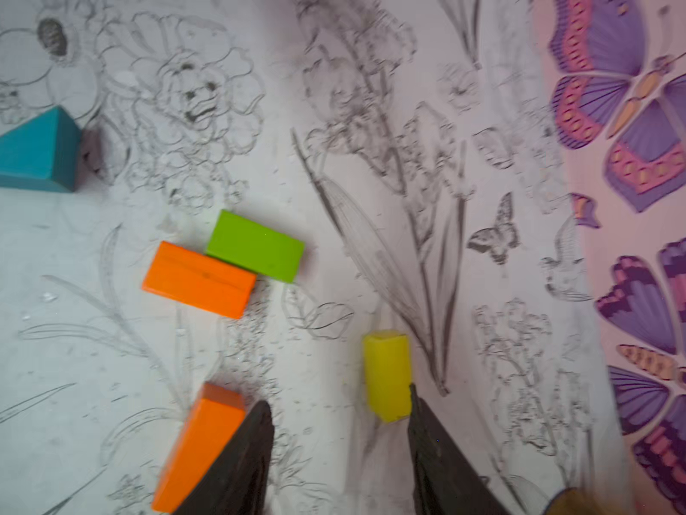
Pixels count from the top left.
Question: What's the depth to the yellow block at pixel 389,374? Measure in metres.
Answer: 0.232 m.

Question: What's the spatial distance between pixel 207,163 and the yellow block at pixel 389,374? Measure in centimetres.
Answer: 20.6 cm.

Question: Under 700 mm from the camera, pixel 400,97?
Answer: Yes.

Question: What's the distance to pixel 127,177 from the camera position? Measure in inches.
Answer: 7.6 in.

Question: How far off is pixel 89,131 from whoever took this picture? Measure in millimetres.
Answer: 185 mm.

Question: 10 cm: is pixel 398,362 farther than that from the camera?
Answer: Yes.

